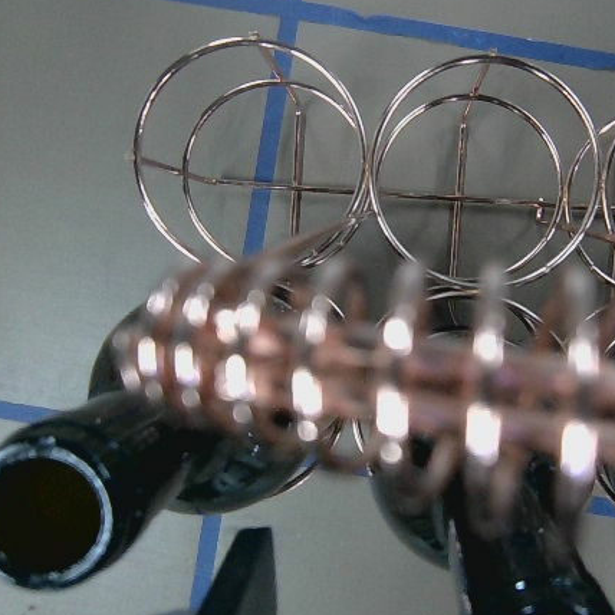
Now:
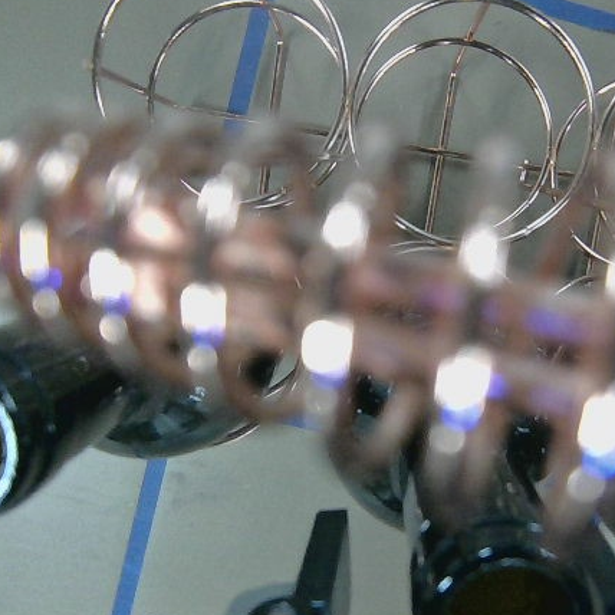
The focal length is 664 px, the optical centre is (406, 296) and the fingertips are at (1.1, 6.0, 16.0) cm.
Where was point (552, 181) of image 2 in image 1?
[567, 217]
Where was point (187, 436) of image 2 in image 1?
[245, 490]
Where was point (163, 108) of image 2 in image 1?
[196, 185]
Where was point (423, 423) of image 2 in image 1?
[460, 463]
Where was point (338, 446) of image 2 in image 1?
[398, 485]
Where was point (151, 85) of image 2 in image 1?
[185, 166]
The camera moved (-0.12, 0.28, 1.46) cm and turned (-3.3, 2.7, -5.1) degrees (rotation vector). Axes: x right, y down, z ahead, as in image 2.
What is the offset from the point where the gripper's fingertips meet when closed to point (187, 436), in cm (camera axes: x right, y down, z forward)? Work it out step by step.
Match in image 1: (245, 490)
Lens distortion: small
With the camera's turn undone = (245, 490) rotated by (3.3, -2.7, 5.1) degrees = (199, 435)
Disparity in x = 199 − 187 = 12 px
Pixels from centre = 199 − 406 = -207 px
Depth = (focal length × move right − pixels from centre × move ahead) / disparity = (664 × (-0.12) − (-207) × 1.46) / 12 = (-79.68 − (-302.22)) / 12 = 222.54 / 12 = 18.5 cm
Right of the camera = (x − centre x) × depth / focal length = (187 − 406) × 18.5 / 664 = -6.1 cm
Down from the camera = (y − centre y) × depth / focal length = (436 − 296) × 18.5 / 664 = 3.9 cm
Offset = (right, down, depth) − fingertips = (-6.1, 3.9, 18.5) − (1.1, 6.0, 16.0) = (-7.2, -2.1, 2.5) cm
If I closed now, would that point be between the fingertips? no
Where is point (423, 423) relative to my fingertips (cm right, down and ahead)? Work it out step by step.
Match in image 1: (460, 463)
Lens distortion: small
With the camera's turn undone = (460, 463) rotated by (3.3, -2.7, 5.1) degrees = (415, 425)
Disparity in x = 415 − 423 = -8 px, too small to triangulate
Depth ≈ 17.4 cm
Right of the camera = (x − centre x) × depth / focal length = (423 − 406) × 17.4 / 664 = 0.4 cm
Down from the camera = (y − centre y) × depth / focal length = (423 − 296) × 17.4 / 664 = 3.3 cm
Offset = (right, down, depth) − fingertips = (0.4, 3.3, 17.4) − (1.1, 6.0, 16.0) = (-0.7, -2.7, 1.4) cm
If I closed now, would that point be between the fingertips? no
